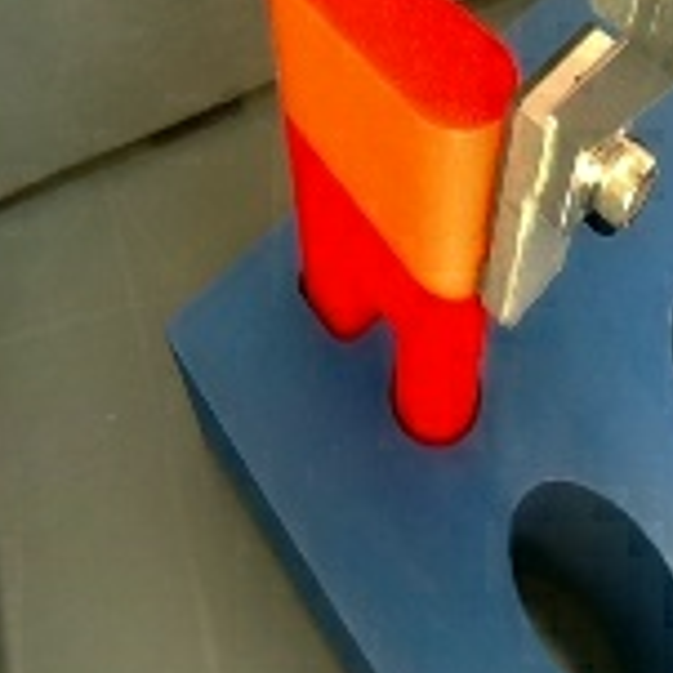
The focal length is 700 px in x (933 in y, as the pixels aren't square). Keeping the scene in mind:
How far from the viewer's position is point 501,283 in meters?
0.121

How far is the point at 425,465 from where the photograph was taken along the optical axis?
0.166 metres

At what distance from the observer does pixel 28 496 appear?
22.1 centimetres

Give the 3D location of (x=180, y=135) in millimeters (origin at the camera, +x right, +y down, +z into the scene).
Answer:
(-63, -61, 283)

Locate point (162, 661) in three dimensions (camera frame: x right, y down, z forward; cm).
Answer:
(-4.8, 6.8, 19.7)

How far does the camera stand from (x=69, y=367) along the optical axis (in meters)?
0.240

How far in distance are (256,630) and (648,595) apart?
104 mm

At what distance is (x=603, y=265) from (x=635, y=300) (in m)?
0.011

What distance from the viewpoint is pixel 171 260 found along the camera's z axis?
0.257 metres

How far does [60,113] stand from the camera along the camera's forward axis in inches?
10.54

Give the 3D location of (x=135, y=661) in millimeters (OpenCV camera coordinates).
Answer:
(-56, 68, 198)

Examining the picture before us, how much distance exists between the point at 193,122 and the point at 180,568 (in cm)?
14.0

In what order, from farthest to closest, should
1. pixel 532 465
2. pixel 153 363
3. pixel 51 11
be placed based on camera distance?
pixel 51 11
pixel 153 363
pixel 532 465

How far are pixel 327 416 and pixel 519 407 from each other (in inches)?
1.85

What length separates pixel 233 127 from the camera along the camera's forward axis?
28.4 cm

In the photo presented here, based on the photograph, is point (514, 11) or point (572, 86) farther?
point (514, 11)

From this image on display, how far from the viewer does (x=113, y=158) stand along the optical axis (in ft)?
0.919

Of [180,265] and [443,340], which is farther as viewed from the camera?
[180,265]

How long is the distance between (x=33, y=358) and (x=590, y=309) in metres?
0.182

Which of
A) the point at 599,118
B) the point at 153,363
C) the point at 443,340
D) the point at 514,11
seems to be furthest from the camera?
the point at 514,11

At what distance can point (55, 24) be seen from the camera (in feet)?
0.859

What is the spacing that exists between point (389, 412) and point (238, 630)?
0.069m

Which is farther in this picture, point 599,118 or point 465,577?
point 465,577
